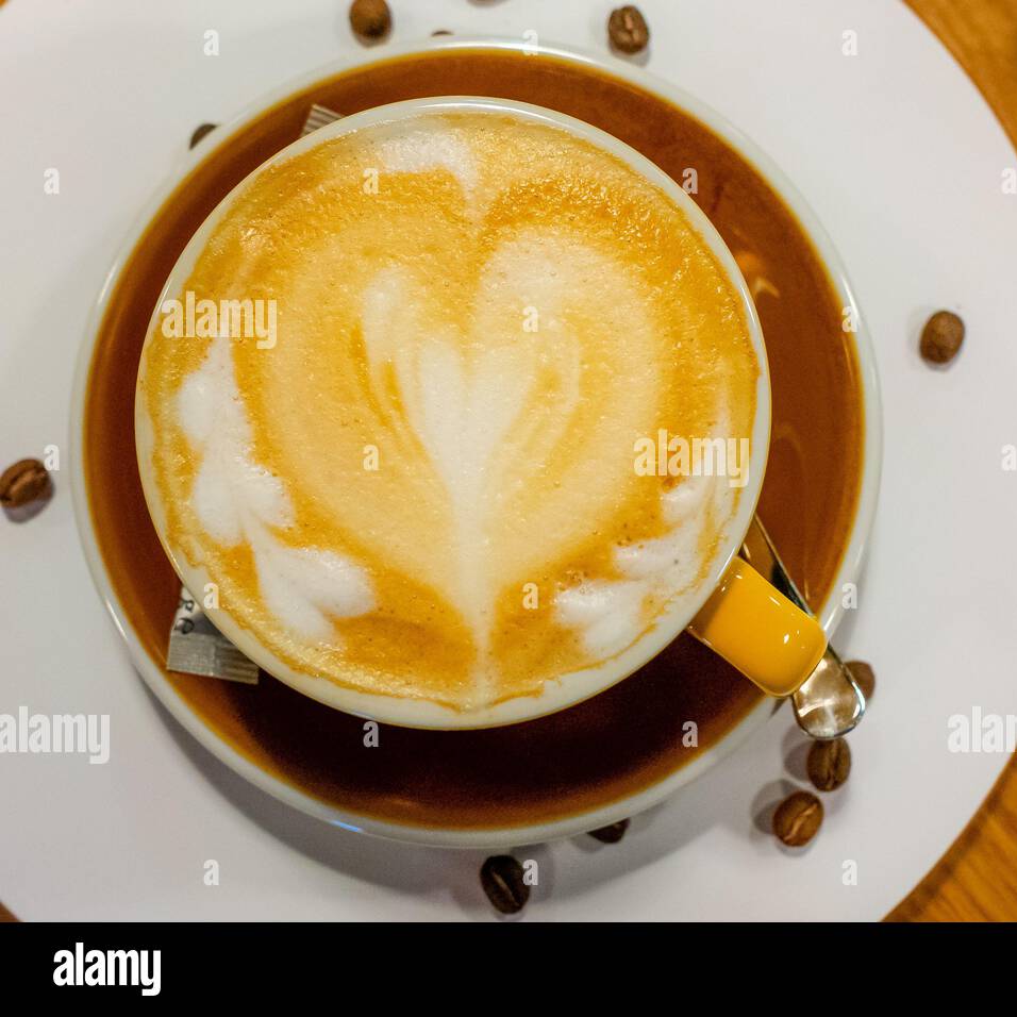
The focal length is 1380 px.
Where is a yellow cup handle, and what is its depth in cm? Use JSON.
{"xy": [760, 631], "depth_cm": 23.9}
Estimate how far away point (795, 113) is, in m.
0.285
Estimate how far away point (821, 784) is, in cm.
28.0
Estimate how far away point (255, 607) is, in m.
0.233
